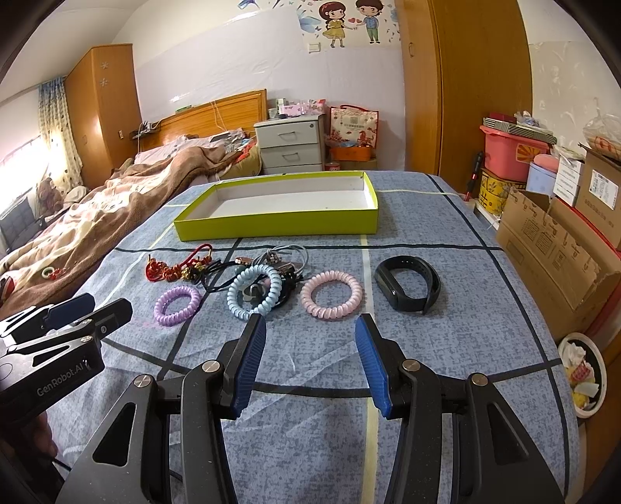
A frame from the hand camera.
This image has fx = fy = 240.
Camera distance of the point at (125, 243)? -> 33.0 cm
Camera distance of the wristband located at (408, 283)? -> 20.9 cm
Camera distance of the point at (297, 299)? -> 20.7 cm
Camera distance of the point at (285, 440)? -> 11.0 cm
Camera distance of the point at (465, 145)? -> 83.0 cm
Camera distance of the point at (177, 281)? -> 24.4 cm
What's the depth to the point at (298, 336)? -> 17.6 cm
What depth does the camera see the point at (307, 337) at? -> 17.4 cm
